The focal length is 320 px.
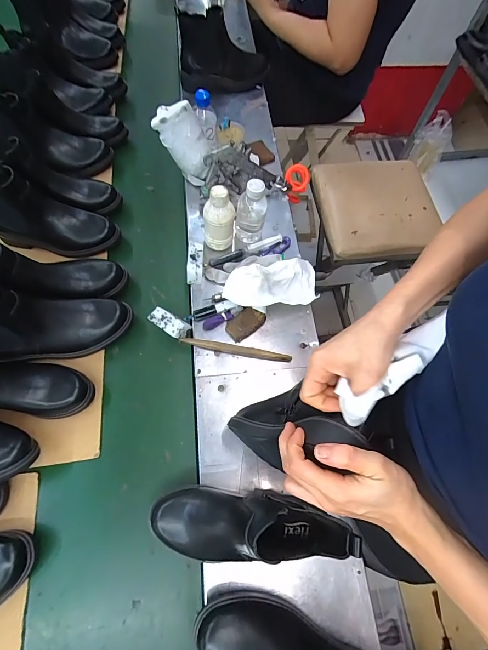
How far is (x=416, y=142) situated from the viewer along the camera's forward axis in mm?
1271

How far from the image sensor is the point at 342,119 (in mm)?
1126

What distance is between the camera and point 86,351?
23.44 inches

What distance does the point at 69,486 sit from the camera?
1.703 feet

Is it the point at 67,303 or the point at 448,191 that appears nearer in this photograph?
the point at 67,303

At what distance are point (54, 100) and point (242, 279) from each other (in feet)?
1.951

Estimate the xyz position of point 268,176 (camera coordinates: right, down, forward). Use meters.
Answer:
(0.054, -0.330, 0.721)

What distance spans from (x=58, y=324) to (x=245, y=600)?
1.659 ft

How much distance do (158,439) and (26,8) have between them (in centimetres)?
117.8

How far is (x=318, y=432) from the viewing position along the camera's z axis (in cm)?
32.0

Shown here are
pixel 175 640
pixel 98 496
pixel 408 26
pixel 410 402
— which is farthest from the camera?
pixel 408 26

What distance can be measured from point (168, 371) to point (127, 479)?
0.186 metres

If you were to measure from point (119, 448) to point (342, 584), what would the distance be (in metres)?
0.389

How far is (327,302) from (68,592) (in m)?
1.323

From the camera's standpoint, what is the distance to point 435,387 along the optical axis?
308 millimetres

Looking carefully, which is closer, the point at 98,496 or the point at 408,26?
the point at 98,496

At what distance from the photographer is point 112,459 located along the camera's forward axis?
0.531 m

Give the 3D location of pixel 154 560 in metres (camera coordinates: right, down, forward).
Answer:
(-0.133, 0.351, 0.482)

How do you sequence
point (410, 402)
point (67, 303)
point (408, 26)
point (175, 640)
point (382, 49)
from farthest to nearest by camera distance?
point (408, 26) → point (382, 49) → point (67, 303) → point (175, 640) → point (410, 402)

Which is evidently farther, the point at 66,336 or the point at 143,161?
the point at 143,161

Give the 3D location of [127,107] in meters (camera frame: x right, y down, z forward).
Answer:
(-0.331, -0.620, 0.923)

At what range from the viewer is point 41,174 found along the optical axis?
642 millimetres

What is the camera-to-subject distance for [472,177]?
1.482 meters
